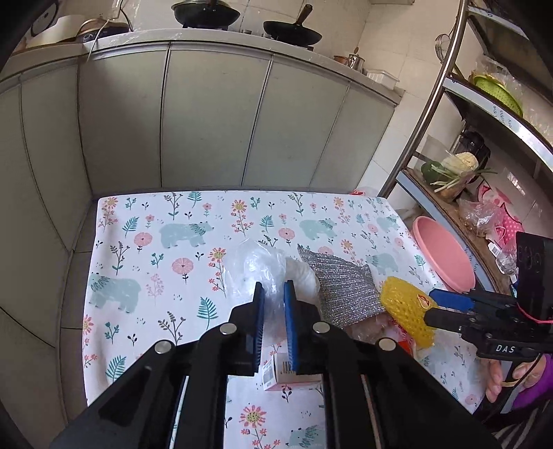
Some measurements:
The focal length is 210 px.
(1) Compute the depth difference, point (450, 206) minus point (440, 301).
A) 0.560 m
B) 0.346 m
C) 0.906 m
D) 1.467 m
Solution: B) 0.346 m
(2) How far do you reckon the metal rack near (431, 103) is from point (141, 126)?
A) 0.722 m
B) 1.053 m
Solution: B) 1.053 m
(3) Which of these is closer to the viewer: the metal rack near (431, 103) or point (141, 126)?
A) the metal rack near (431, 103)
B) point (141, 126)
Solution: A) the metal rack near (431, 103)
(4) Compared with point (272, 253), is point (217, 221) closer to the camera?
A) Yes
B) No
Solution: B) No
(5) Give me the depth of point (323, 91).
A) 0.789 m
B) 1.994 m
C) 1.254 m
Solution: A) 0.789 m
